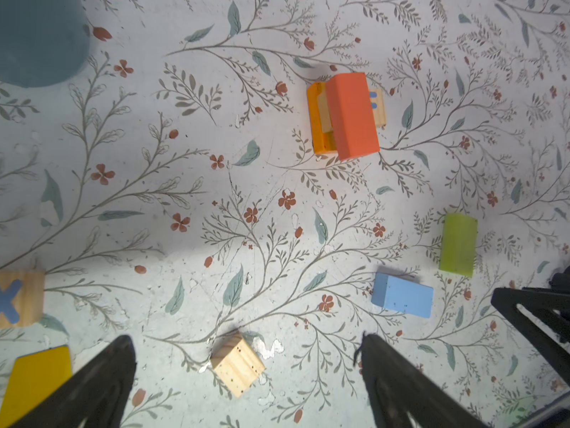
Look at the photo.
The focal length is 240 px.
Consider two statements: the orange block at <347, 92> is to the right of the plain natural wood block at <236, 363>, and the orange block at <347, 92> is to the left of the plain natural wood block at <236, 363>. Which statement fails, the second claim or the first claim? -> the second claim
Approaching the plain natural wood block at <236, 363> to sweep it apart from the orange block at <347, 92>: come at it from the right or left, in camera terms? -> right
Looking from the bottom of the picture upward, is the plain natural wood block at <236, 363> seen later than the yellow block at <324, 138>? -> no
